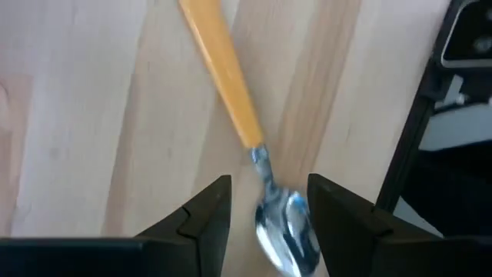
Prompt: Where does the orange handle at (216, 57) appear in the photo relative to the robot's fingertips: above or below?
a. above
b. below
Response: a

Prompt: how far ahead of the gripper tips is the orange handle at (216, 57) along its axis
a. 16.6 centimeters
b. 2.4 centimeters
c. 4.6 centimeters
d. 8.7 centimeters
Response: c

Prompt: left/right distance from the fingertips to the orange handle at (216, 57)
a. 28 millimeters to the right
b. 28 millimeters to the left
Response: b

